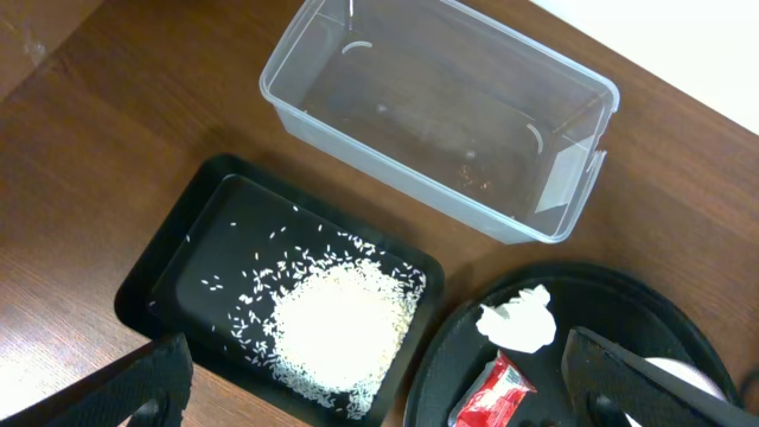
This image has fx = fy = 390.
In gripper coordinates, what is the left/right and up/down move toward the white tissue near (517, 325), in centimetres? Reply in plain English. The alignment correction needed for the white tissue near (517, 325) in the tool frame is 13.5 centimetres right and 19.3 centimetres down.
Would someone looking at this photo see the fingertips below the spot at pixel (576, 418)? No.
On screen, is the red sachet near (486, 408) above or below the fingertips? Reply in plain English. The red sachet near (486, 408) appears below the fingertips in the image.
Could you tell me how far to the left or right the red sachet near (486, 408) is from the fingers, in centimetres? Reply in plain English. The off-center distance of the red sachet near (486, 408) from the gripper centerline is 10.6 centimetres right.
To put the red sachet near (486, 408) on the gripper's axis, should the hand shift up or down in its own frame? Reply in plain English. In the gripper frame, the vertical direction toward the red sachet near (486, 408) is down.
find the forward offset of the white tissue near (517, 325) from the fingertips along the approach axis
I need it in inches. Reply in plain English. Along the tool axis, the white tissue near (517, 325) sits beyond the tool tip by 8.8 inches.
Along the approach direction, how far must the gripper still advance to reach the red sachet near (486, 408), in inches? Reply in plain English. Counting only the direction the gripper points, the red sachet near (486, 408) is ahead of the jaw tips by 7.4 inches.
